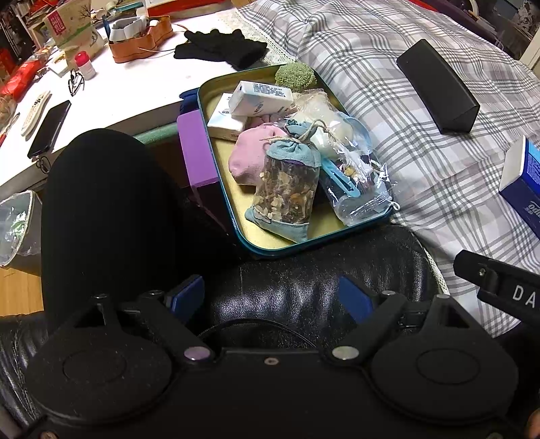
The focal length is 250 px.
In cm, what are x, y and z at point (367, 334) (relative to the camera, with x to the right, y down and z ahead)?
(2.9, 3.5, 6.7)

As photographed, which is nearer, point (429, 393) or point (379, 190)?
point (429, 393)

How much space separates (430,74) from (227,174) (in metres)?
0.34

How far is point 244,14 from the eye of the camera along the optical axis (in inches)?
20.50

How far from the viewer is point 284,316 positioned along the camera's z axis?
22.2 centimetres

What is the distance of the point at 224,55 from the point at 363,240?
43.7 centimetres

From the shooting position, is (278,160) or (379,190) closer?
(278,160)

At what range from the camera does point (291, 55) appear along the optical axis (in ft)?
1.40

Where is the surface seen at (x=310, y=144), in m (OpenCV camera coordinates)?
(0.039, -0.078, 0.249)

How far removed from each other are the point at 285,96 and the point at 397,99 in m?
0.16

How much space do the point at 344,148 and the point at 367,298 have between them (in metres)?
0.19

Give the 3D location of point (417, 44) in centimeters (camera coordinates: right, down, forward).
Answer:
(23.6, -28.6, 28.3)

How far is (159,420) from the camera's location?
0.115ft

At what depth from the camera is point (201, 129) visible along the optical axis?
0.34 m

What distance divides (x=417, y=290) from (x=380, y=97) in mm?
262

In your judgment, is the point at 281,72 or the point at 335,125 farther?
the point at 281,72

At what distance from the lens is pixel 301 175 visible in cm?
24.2

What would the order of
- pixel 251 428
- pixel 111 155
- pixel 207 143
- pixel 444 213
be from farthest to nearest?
1. pixel 207 143
2. pixel 444 213
3. pixel 111 155
4. pixel 251 428

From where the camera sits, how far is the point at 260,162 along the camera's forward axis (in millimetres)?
278

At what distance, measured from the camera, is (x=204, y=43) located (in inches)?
17.36

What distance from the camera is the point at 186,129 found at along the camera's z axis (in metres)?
0.35

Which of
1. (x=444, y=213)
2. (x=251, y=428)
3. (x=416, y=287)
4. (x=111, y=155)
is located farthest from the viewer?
(x=444, y=213)

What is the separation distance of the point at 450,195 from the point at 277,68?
0.33 meters
